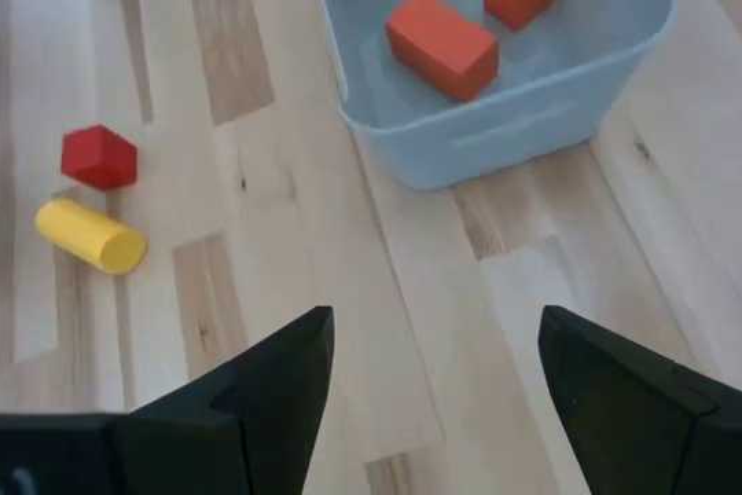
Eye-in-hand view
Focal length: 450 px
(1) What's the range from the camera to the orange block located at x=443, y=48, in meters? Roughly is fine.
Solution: Roughly 0.24 m.
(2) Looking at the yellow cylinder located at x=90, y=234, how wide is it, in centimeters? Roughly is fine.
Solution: Roughly 3 cm.
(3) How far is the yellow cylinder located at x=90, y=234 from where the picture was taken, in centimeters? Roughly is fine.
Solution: Roughly 26 cm.
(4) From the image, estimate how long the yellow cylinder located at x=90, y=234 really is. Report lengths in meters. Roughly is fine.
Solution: Roughly 0.07 m.
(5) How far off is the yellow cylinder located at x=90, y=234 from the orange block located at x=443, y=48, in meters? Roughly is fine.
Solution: Roughly 0.23 m.
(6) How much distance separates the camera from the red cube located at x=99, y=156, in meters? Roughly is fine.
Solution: Roughly 0.27 m.
